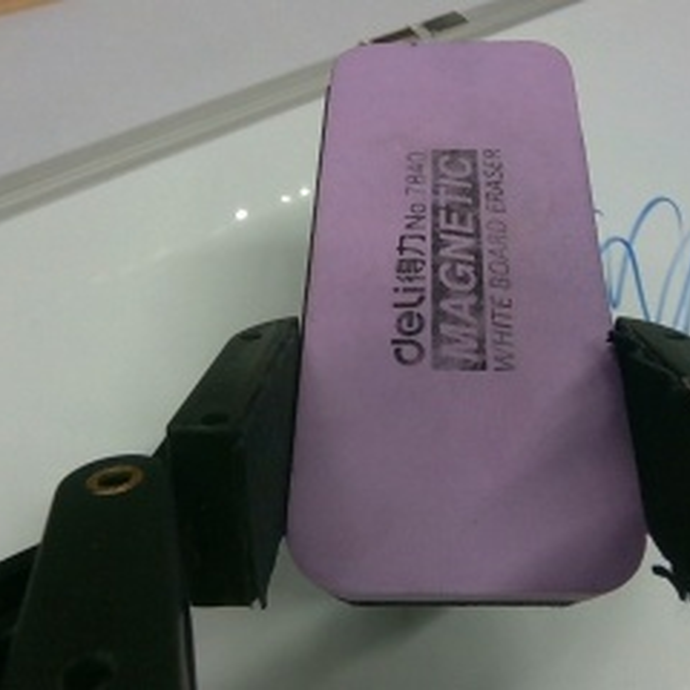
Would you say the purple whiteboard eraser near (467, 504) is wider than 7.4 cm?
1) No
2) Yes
1)
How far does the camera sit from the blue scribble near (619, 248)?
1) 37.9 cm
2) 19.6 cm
2)
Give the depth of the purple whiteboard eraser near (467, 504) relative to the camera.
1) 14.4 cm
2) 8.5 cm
2)
